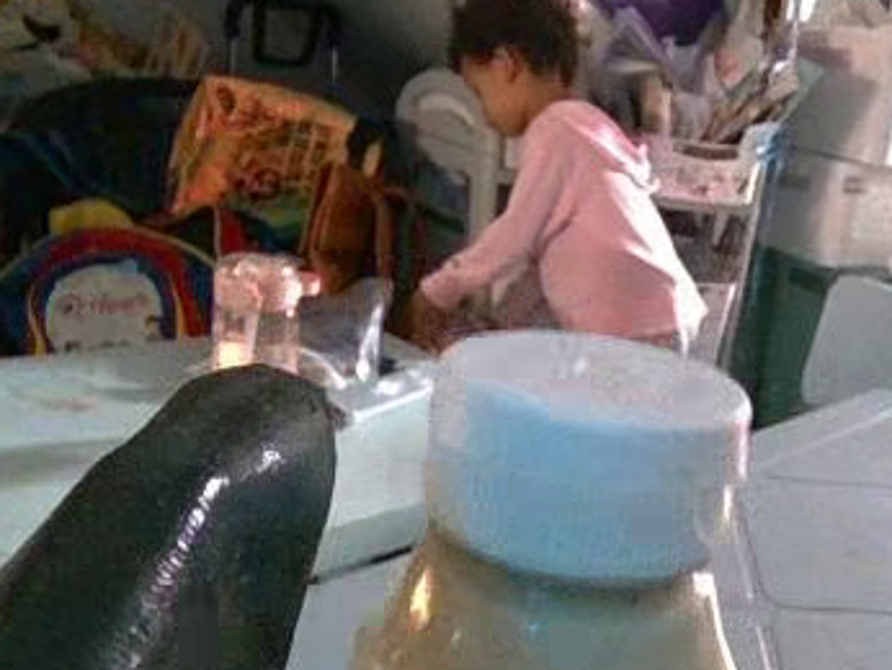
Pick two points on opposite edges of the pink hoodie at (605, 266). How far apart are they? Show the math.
Actual span ≈ 29.9 cm
Edges: (508, 202), (695, 327)
Span in the image = √((695 - 508)² + (327 - 202)²) = 225 px
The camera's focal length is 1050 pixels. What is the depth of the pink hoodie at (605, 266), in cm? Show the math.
Depth = focal length · actual span / span in the image = 1050 · 29.9 / 225 = 139.5 cm
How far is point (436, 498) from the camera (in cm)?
10.4
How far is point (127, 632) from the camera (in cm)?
6.2
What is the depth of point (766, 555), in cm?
40.9
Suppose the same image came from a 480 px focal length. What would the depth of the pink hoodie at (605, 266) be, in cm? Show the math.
Depth = focal length · actual span / span in the image = 480 · 29.9 / 225 = 63.8 cm
